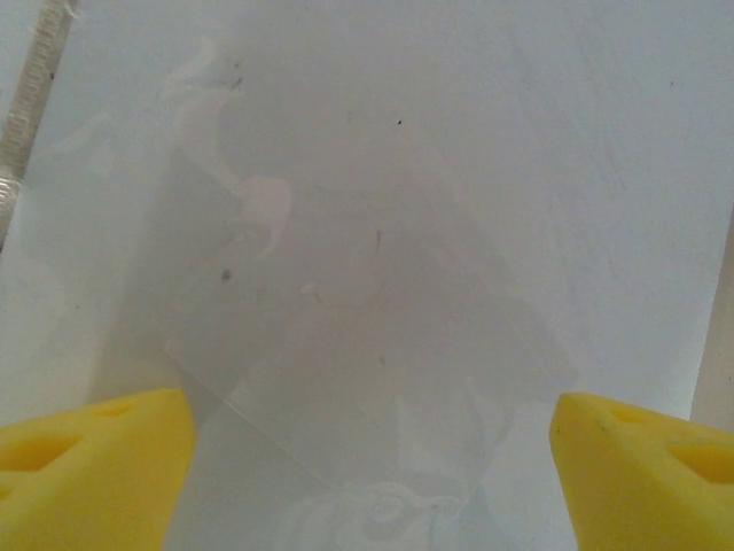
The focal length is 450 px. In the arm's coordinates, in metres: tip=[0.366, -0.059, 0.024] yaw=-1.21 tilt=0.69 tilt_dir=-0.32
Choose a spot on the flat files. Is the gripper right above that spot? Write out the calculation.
Flat files: at (356, 333)
Where the gripper would land: (347, 399)
Offset right in the image ≈ 0.002 m
Offset up in the image ≈ 0.015 m
Image right, in the arm's axes = (cos(yaw), sin(yaw)) = (cos(-1.21), sin(-1.21)) = (0.353, -0.936)
Image up, in the arm's axes = (-sin(yaw), cos(yaw)) = (0.936, 0.353)
Move = offset right × image right + offset up × image up = 0.002 × (0.353, -0.936) + 0.015 × (0.936, 0.353) = (0.015, 0.003) m
Goal = tip + move = (0.366, -0.059) + (0.015, 0.003) = (0.381, -0.056) m
Distance to move = √(0.015² + 0.003²) = 0.015 m
Lined up (within 0.02 m)? 0.015 < 0.02, so yes
